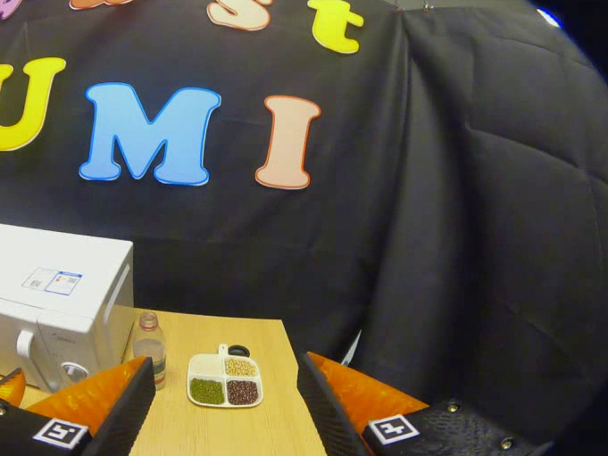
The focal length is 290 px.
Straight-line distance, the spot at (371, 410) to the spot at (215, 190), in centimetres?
67.7

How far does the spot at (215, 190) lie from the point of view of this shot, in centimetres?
68.9

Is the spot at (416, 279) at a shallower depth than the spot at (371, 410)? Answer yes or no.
No.

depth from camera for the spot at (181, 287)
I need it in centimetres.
71.9

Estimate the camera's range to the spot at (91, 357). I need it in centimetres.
27.1

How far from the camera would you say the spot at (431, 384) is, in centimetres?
57.2

